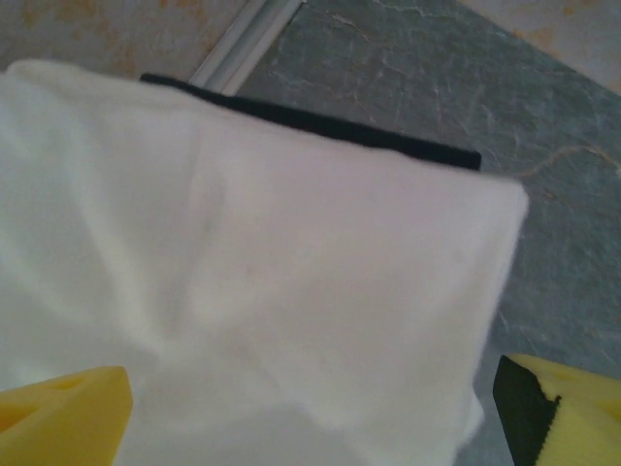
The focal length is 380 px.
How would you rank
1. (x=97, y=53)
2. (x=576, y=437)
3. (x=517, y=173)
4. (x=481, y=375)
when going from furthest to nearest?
(x=517, y=173) > (x=481, y=375) > (x=97, y=53) > (x=576, y=437)

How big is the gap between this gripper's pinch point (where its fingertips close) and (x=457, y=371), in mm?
71

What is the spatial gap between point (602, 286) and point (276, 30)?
29.9 centimetres

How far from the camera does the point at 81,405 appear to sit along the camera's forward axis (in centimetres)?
7.6

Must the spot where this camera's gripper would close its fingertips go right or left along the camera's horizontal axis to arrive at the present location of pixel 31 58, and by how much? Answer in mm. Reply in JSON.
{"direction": "left", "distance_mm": 135}

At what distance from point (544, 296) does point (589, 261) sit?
0.042 meters

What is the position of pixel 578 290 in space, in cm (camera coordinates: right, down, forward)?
(18.8, 3.9, 26.0)

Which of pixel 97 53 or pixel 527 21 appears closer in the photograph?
pixel 97 53

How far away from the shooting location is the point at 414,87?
0.280 m

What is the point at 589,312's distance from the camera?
0.258 m

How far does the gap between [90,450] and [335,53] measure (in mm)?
278

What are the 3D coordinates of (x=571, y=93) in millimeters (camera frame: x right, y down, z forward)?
(199, -105, 284)

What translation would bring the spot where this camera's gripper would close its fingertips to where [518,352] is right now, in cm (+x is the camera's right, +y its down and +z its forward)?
(14.1, 4.4, 15.8)

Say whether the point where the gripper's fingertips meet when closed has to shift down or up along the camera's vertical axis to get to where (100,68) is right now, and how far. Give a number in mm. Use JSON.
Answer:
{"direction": "up", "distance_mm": 133}

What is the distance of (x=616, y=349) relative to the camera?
25.5 cm

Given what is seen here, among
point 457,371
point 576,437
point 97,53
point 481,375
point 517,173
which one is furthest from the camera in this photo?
point 517,173

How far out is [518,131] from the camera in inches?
10.91

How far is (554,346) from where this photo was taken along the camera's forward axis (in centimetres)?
25.4

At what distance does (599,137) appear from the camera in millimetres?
279

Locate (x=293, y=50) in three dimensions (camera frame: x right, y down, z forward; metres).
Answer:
(-0.009, -0.135, 0.281)

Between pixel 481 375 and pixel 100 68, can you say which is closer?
pixel 100 68

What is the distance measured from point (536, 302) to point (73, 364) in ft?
0.887

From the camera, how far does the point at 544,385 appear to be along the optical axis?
0.074 m

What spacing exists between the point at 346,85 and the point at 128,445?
0.250 meters

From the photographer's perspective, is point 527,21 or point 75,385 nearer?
point 75,385

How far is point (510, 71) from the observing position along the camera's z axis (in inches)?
11.22

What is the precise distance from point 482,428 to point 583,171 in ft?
0.638
